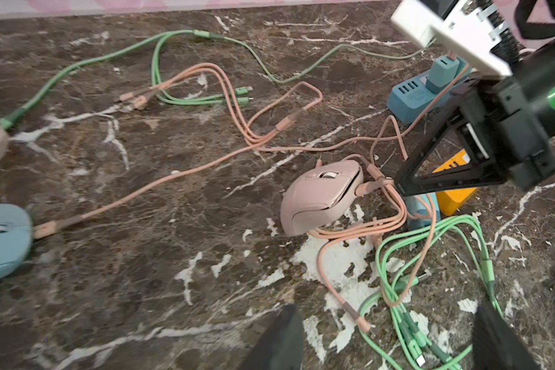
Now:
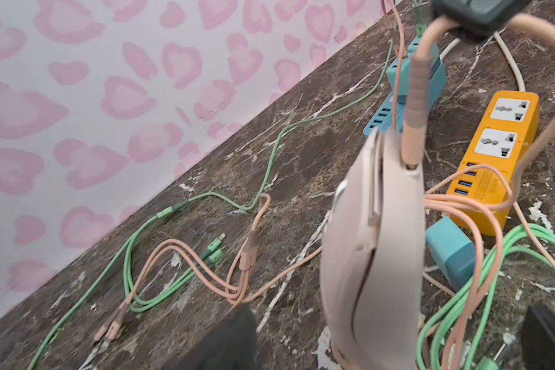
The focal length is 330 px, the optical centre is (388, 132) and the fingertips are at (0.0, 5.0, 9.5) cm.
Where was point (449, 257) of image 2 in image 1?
[416, 211]
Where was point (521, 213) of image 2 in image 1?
[466, 211]
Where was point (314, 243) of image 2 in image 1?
[322, 142]
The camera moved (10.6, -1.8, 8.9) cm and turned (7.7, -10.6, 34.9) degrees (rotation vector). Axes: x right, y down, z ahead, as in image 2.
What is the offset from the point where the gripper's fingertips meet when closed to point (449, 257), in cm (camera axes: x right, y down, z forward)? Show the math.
Match in image 1: (416, 211)
Lens distortion: small
Without the rotation = (416, 211) rotated by (-7.7, 10.6, -34.9) degrees = (536, 209)
Parallax in x = 536 − 449 = 87 px
Pixels from centre = 536 − 388 = 148 px
Depth = (focal length × move right − pixels from centre × move ahead) / parallax = (330 × 10.6 − 148 × 8.9) / 87 = (3498 − 1317.2) / 87 = 2180.8 / 87 = 25.1 cm
Right of the camera ≈ 4.6 cm
Down from the camera ≈ 8.9 cm
From the fingertips = (right, down, depth) − fingertips = (4.6, 8.9, 25.1) − (0.0, 5.0, 9.5) = (4.6, 3.9, 15.6) cm
Between the fingers? no
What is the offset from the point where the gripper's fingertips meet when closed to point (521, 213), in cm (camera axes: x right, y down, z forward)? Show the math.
Match in image 1: (466, 211)
Lens distortion: small, but non-square pixels can throw off triangulation
Depth by eye ≈ 28.9 cm
Right of the camera ≈ 11.6 cm
Down from the camera ≈ 6.7 cm
From the fingertips = (right, down, depth) − fingertips = (11.6, 6.7, 28.9) − (0.0, 5.0, 9.5) = (11.6, 1.7, 19.4) cm
Between the fingers? no
